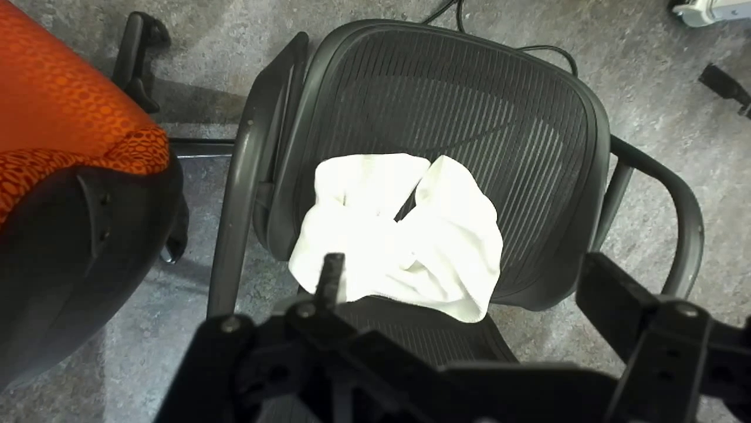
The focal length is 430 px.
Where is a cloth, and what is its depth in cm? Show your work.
Location: (423, 259)
Endpoints: (306, 214), (501, 246)
Apparent span = √((501 - 306)² + (246 - 214)²) = 198 px
Actual span ≈ 30.5 cm
Distance from the camera = focal length · actual span / apparent span = 430 · 30.5 / 198 = 66.2 cm
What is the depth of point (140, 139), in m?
0.61
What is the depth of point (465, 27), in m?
1.05
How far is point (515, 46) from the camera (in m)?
1.06
